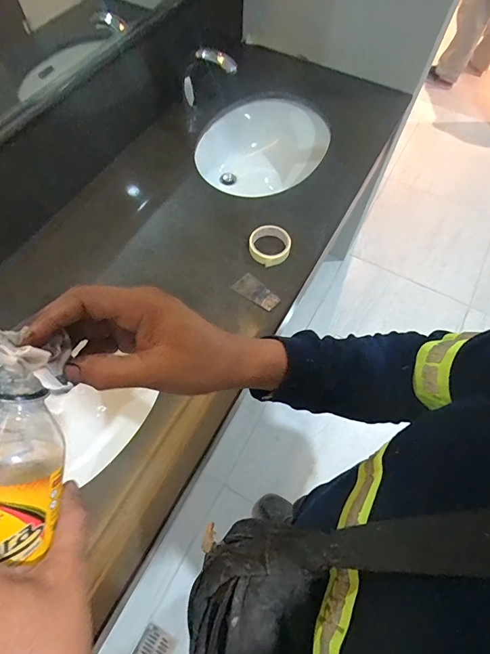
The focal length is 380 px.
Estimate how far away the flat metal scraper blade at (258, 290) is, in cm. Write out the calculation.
Edge pixels: (238, 279), (275, 307)
Physical span: about 9.9 cm
Span in the image = sqrt((275 - 238)^2 + (307 - 279)^2) = 46 px
Depth = focal length * physical span / span in the image = 380 * 9.9 / 46 = 81.8 cm
